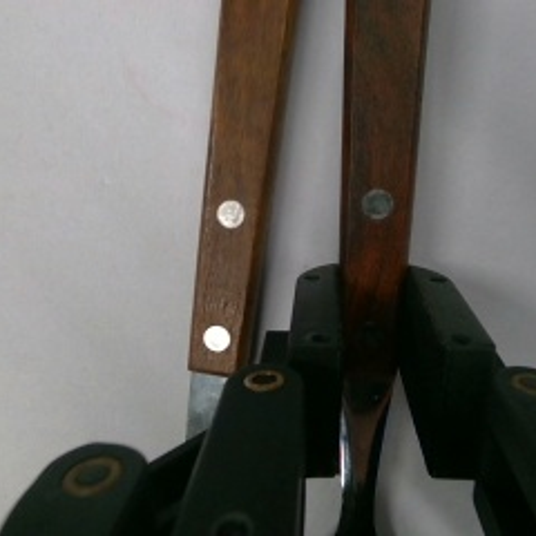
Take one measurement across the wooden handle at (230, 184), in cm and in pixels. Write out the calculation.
True size ~ 1.4 cm
Edges: (205, 181), (272, 189)
Apparent size = sqrt((272 - 205)**2 + (189 - 181)**2) = 67 px
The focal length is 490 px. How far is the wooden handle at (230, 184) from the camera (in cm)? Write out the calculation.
Depth = focal length * true size / apparent size = 490 * 1.4 / 67 = 10.2 cm
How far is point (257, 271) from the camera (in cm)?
10.8
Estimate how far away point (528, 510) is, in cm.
5.9
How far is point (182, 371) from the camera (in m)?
0.12
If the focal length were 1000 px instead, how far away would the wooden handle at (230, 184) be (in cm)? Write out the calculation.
Depth = focal length * true size / apparent size = 1000 * 1.4 / 67 = 20.9 cm
